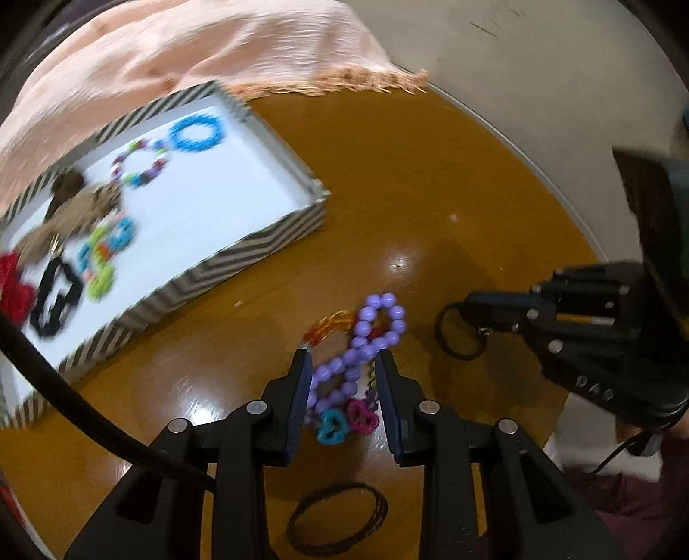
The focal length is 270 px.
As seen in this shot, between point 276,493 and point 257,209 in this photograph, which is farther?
point 257,209

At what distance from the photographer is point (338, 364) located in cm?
14.3

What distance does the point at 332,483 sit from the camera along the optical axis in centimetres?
12.5

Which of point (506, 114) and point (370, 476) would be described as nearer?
point (370, 476)

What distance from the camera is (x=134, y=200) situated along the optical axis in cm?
16.1

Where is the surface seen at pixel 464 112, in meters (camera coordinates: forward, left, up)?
(0.348, -0.207, 0.306)

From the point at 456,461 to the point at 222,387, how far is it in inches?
5.09

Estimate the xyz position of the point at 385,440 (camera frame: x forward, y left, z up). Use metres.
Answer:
(0.141, -0.025, -0.092)

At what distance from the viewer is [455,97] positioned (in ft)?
1.17

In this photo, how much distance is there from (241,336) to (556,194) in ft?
1.59

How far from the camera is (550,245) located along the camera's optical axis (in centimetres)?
25.3

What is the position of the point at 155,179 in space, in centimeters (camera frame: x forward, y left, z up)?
(17.3, 16.5, 9.6)

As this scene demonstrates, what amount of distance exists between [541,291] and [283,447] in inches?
6.19

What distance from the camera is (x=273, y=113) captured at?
0.24m

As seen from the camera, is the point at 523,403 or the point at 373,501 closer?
the point at 373,501

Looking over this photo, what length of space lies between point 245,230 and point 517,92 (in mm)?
453

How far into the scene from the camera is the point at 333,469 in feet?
0.42

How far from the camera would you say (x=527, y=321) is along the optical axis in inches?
4.51

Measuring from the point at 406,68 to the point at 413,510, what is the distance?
0.64 meters

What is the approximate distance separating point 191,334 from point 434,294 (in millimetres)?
168

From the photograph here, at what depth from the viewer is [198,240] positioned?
163 mm

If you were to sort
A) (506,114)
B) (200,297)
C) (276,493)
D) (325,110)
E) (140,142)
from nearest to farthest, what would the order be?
(276,493)
(200,297)
(140,142)
(325,110)
(506,114)

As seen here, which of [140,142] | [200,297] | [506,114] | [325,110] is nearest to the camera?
[200,297]
